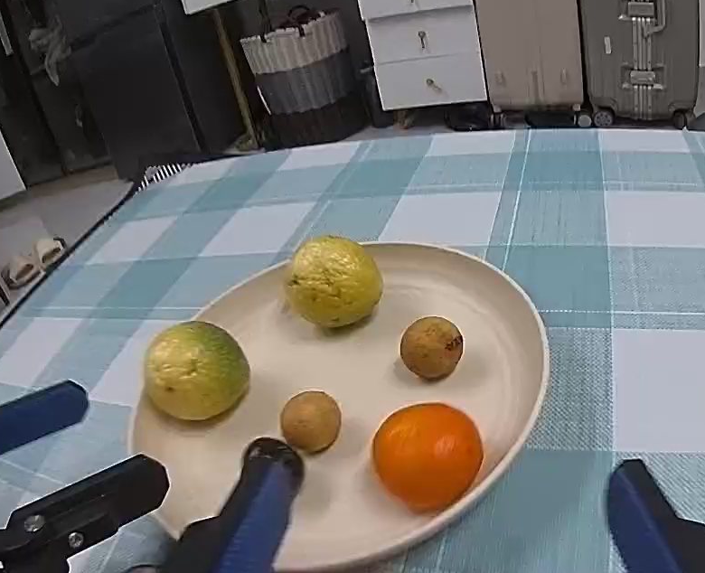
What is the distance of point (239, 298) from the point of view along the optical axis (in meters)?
0.335

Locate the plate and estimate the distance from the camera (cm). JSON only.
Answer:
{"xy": [527, 339], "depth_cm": 24.9}

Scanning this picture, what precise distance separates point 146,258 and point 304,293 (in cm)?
23.9

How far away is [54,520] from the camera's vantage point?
0.384ft

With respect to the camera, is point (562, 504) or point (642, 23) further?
point (642, 23)

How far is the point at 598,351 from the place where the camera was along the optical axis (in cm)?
25.7

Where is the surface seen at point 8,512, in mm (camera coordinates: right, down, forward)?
(-215, 127, 268)

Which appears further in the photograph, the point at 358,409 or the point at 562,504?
the point at 358,409

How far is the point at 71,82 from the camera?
2.474 meters

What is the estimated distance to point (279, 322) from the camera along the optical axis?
336 mm

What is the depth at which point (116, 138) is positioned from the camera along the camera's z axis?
7.783ft

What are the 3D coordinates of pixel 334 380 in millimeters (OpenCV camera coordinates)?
(-10, 49, 287)

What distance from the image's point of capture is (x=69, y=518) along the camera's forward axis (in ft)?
0.390

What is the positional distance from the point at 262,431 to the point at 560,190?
0.278 metres

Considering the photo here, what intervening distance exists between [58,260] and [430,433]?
205.5 cm

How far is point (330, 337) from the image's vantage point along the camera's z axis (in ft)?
1.029

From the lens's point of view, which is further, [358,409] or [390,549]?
[358,409]

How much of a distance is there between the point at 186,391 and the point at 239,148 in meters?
2.169
